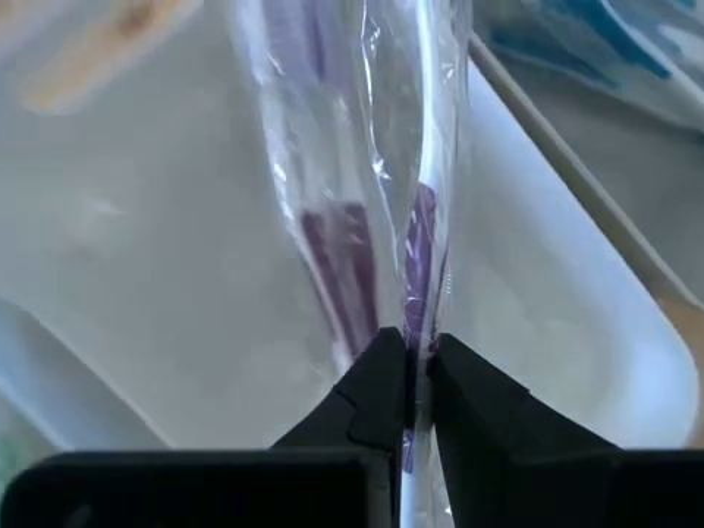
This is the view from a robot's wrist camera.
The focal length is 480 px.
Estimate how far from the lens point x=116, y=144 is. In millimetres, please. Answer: 186
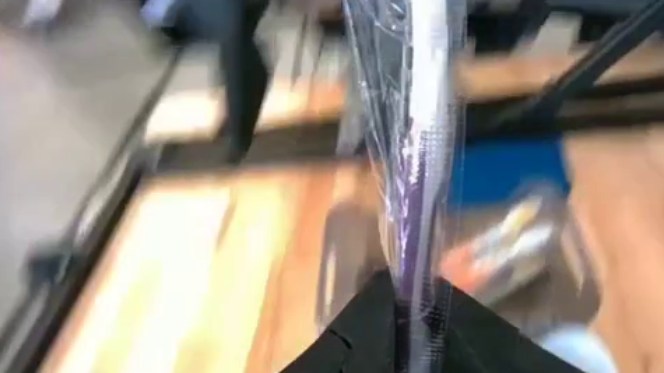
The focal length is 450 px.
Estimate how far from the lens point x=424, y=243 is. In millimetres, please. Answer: 82
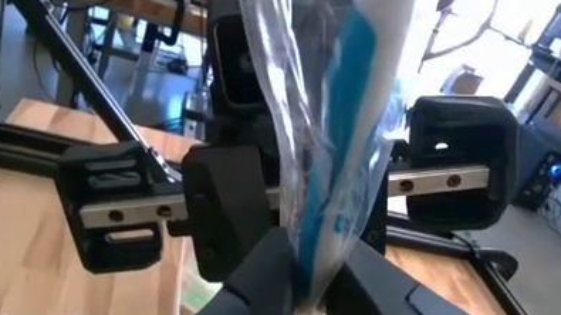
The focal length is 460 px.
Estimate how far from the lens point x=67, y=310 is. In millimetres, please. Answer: 410
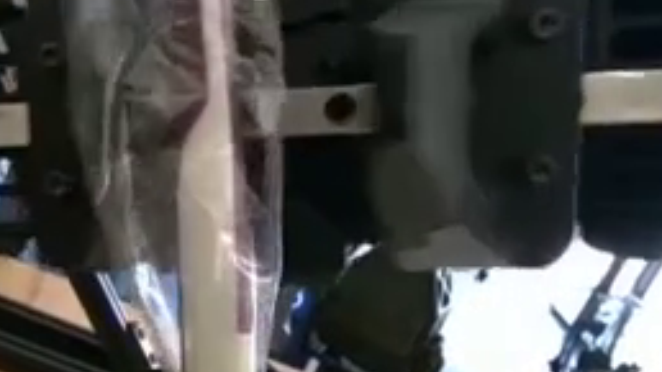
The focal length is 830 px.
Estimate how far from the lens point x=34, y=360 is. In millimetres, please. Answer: 545
